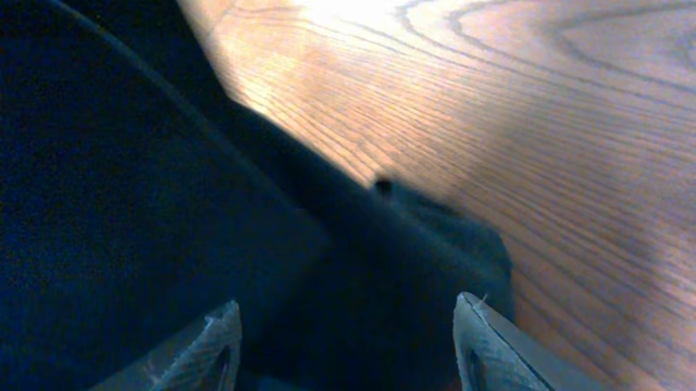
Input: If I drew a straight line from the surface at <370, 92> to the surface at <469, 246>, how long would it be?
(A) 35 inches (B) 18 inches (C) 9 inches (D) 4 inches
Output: C
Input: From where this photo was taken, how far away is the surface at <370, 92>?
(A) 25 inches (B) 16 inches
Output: B
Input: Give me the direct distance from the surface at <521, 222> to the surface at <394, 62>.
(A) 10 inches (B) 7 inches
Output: A
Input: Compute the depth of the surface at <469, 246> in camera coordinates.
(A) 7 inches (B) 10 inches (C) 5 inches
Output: B
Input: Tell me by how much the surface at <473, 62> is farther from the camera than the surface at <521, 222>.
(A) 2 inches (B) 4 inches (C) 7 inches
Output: B
